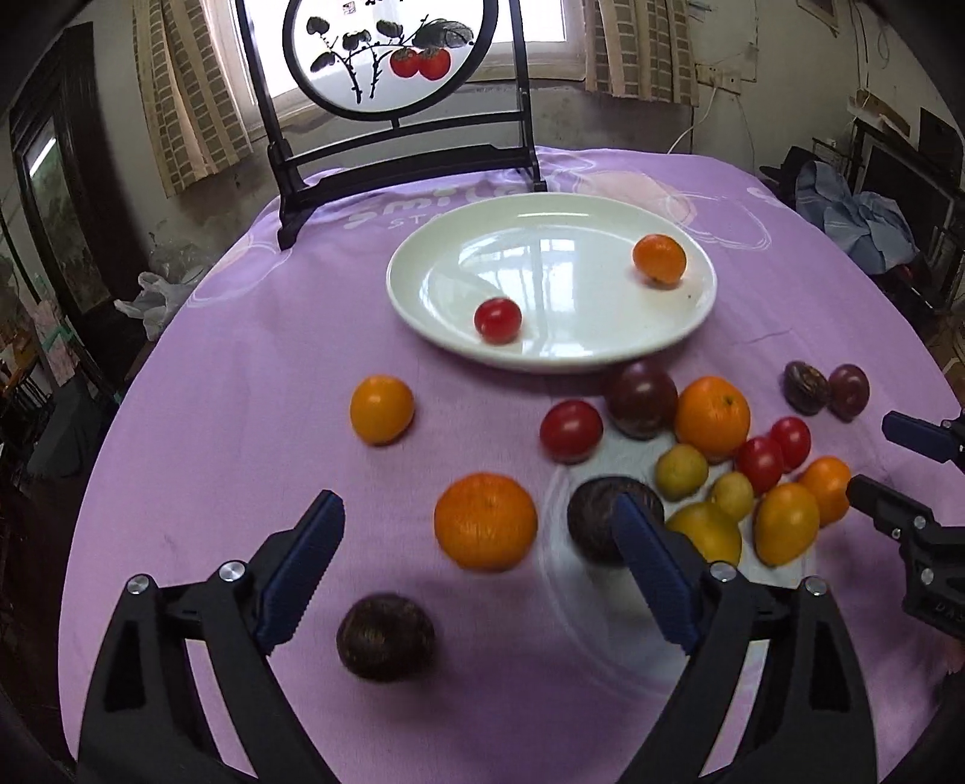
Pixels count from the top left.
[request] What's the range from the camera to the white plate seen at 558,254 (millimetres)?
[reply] about 305 mm
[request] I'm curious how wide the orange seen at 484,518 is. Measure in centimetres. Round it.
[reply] about 4 cm
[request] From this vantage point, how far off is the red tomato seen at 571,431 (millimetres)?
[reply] about 175 mm
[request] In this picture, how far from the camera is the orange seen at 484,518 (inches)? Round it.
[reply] about 6 in
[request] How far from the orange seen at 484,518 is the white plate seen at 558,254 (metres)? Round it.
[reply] about 0.25 m
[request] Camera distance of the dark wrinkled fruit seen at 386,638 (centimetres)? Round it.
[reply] about 12 cm
